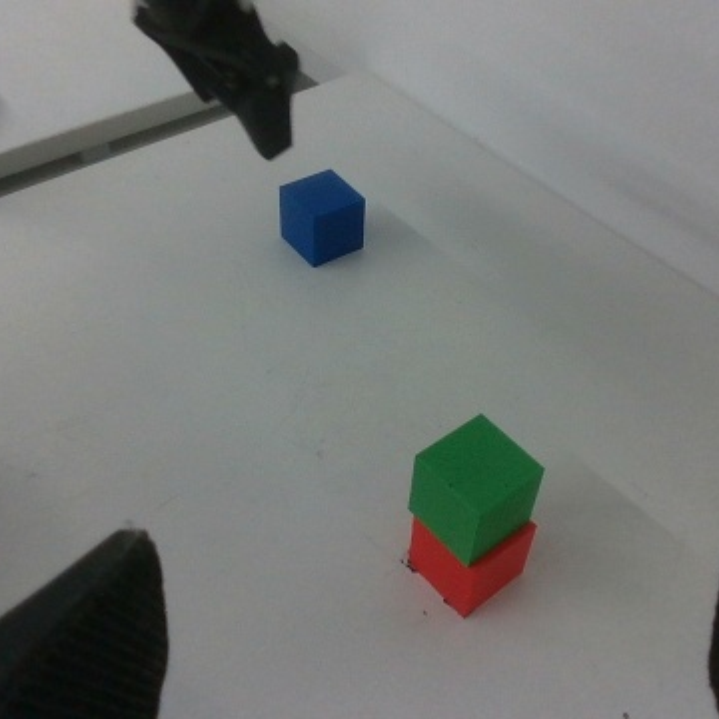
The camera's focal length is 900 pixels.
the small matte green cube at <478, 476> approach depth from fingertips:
0.321 m.
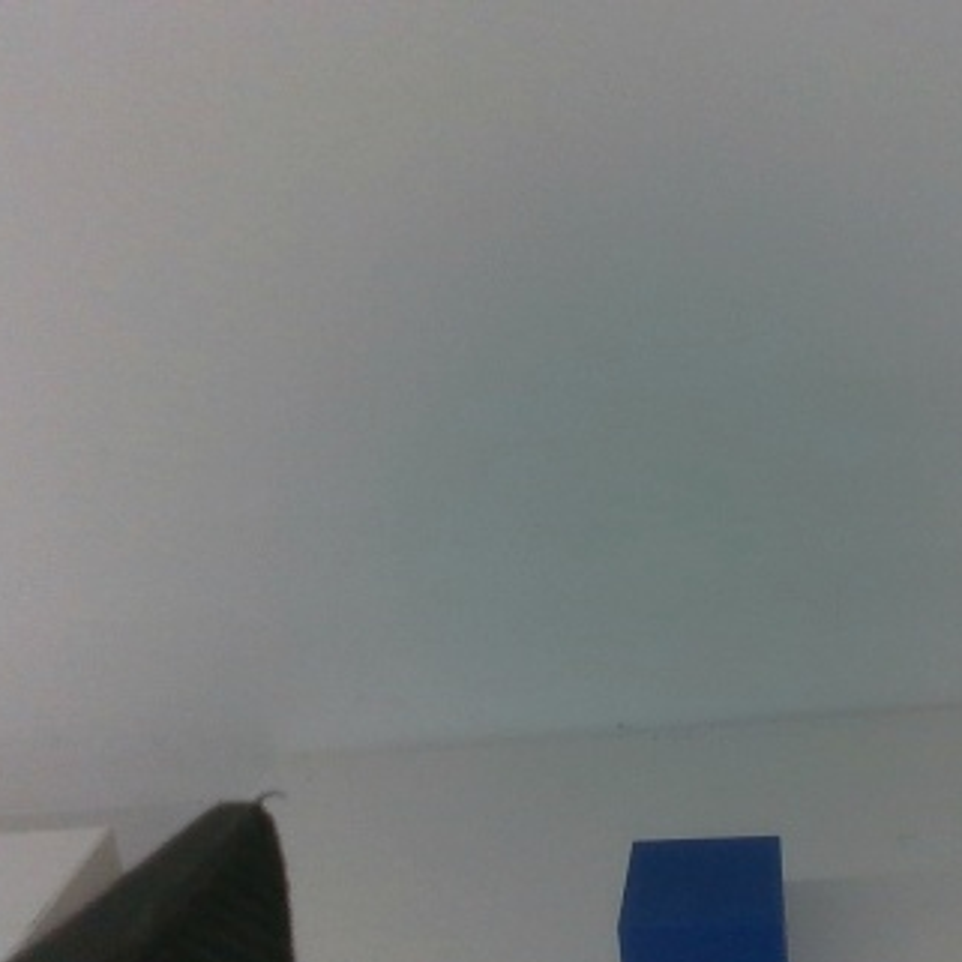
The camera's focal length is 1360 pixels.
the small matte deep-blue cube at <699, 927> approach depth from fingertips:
0.241 m.
